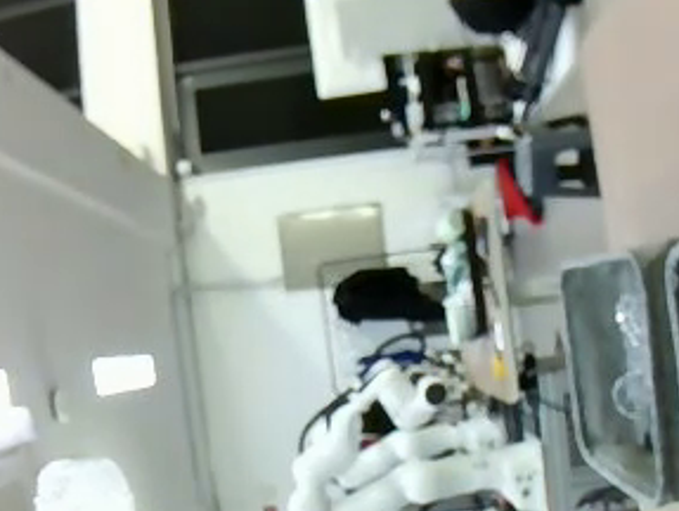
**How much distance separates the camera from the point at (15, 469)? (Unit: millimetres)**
About 3043 mm.

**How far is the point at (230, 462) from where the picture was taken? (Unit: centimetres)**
575.8 cm or so.

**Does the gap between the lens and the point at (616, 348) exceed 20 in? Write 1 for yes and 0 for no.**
1

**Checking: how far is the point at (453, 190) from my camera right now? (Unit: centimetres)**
Looks like 597.1 cm.

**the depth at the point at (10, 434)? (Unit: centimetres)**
I'd say 305.8 cm.

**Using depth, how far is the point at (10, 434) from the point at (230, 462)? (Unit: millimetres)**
2847 mm or so.

